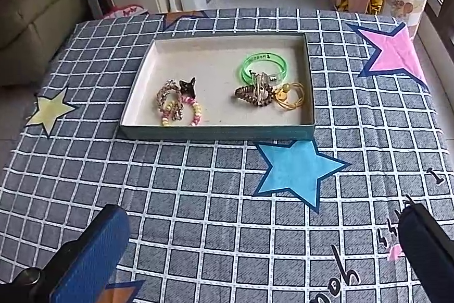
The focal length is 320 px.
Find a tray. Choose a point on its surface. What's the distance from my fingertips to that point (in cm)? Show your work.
Where the fingertips would meet: at (264, 204), depth ≈ 12.9 cm
Tray: at (214, 58), depth ≈ 57.7 cm
Ahead = object depth − fingertip depth = 57.7 − 12.9 = 44.8 cm
Right of the fingertips ≈ -8.7 cm
Down from the fingertips ≈ -14.2 cm
Total distance = √(ahead² + right² + down²) = √(44.8² + (-8.7)² + (-14.2)²) = 47.8 cm
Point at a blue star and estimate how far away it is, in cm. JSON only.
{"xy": [298, 170], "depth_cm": 43.1}
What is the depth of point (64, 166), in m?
0.447
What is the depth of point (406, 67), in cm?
54.9
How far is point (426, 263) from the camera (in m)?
0.084
